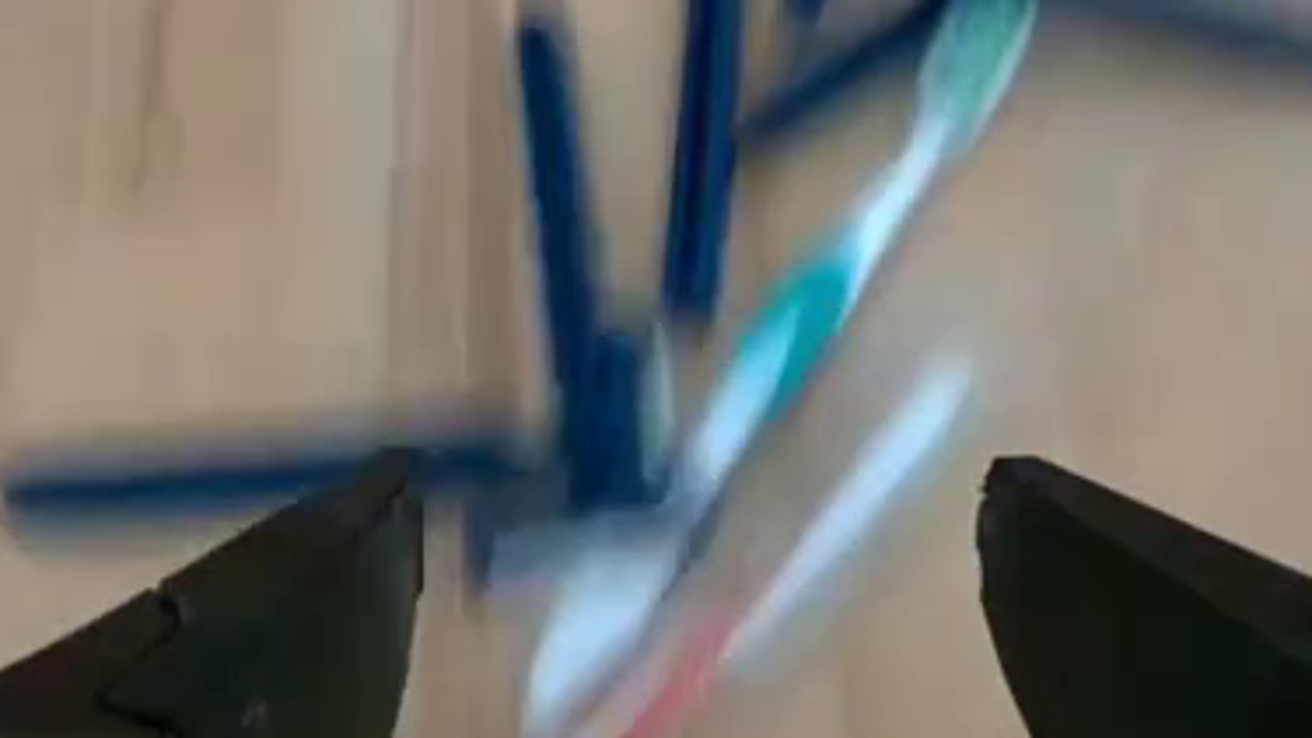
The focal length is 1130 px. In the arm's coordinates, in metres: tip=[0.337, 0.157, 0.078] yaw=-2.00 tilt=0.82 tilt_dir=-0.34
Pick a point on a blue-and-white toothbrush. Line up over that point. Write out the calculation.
Blue-and-white toothbrush: pixel (621, 575)
Spot straight below the gripper: (700, 635)
Error right in the picture ≈ -0.012 m
Error up in the picture ≈ 0.010 m
Picture right, in the arm's axes = (cos(yaw), sin(yaw)) = (cos(-2.00), sin(-2.00)) = (-0.416, -0.909)
Picture up, in the arm's axes = (-sin(yaw), cos(yaw)) = (0.909, -0.416)
Move = error right × picture right + error up × picture up = -0.012 × (-0.416, -0.909) + 0.010 × (0.909, -0.416) = (0.014, 0.007) m
Goal = tip + move = (0.337, 0.157) + (0.014, 0.007) = (0.351, 0.164) m
Length of the move = √(0.014² + 0.007²) = 0.016 m
Lined up before moving (within 0.02 m)? 0.016 < 0.02, so yes
